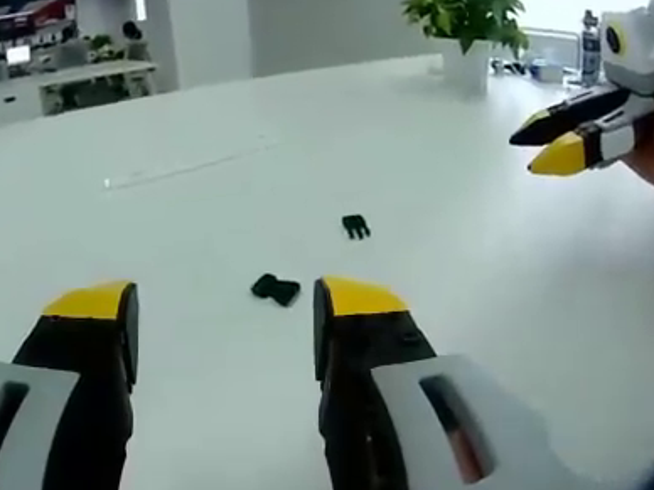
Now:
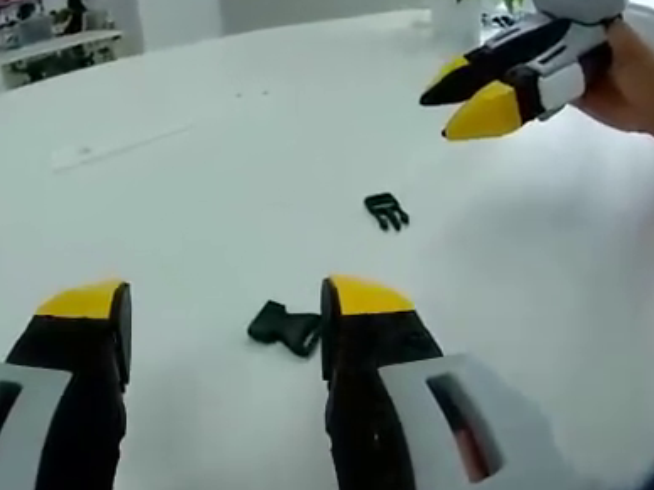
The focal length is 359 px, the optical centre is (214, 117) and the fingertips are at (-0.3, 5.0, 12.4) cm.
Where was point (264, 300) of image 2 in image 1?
[263, 274]
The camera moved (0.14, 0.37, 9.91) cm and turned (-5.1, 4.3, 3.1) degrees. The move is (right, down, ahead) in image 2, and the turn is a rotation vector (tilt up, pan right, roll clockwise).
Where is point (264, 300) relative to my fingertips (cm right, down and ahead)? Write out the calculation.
In image 1: (263, 274)
Lens distortion: noticeable, but triangulation still works here
Corrected for the turn = (263, 274) rotated by (5.1, -4.3, -3.1) degrees = (242, 234)
Parallax in y = 234 − 300 = -66 px
Pixels from centre = 234 − 117 = 117 px
Depth = (focal length × move down − pixels from centre × move ahead) ÷ parallax = (359 × 0.37 − 117 × 9.91) ÷ (-66) = (132.83 − 1159.47) ÷ (-66) = -1026.64 ÷ (-66) = 15.6 cm
Right of the camera ≈ 2.4 cm
Down from the camera ≈ 8.8 cm
Offset = (right, down, depth) − fingertips = (2.4, 8.8, 15.6) − (-0.3, 5.0, 12.4) = (2.7, 3.8, 3.2) cm
Would the fingertips close on that exact spot? no
